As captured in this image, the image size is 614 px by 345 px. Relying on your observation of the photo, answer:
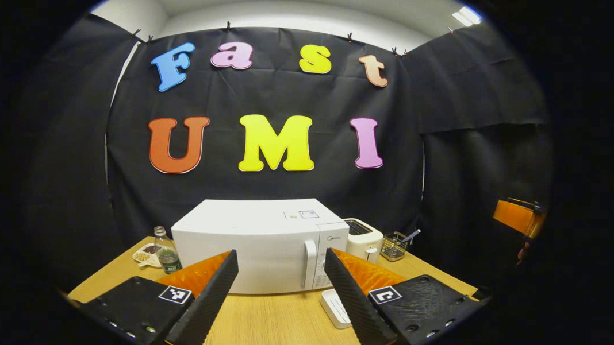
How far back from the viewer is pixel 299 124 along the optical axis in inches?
31.90

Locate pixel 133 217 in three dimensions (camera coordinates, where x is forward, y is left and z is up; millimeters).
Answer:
(559, 826, -258)

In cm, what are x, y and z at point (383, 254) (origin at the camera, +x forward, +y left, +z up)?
(57.1, -28.8, -33.7)

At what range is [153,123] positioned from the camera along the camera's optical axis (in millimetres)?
586

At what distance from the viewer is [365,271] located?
0.104 metres

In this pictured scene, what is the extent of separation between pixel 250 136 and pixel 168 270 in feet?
2.149

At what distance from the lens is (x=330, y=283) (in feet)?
1.311

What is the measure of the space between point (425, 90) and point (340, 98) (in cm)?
58.2

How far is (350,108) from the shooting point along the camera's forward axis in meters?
0.860

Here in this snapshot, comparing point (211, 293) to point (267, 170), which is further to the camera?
point (267, 170)

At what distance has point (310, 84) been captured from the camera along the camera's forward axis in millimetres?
813

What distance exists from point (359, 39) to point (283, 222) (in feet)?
4.382

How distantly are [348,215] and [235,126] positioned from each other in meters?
0.702

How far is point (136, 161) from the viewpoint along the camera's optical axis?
1.845 feet

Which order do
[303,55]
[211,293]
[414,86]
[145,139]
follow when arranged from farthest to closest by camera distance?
[414,86], [303,55], [145,139], [211,293]

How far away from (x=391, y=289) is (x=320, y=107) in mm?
879

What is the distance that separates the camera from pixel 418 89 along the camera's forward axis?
0.894m

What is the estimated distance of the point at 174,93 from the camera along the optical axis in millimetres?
616

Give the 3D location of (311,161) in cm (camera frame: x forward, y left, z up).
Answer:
(82.5, -2.0, 5.8)

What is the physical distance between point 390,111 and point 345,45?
0.546m

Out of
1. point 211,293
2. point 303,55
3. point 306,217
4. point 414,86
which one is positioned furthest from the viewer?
point 414,86

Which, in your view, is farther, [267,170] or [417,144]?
[417,144]

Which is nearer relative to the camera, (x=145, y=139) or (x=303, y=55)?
(x=145, y=139)
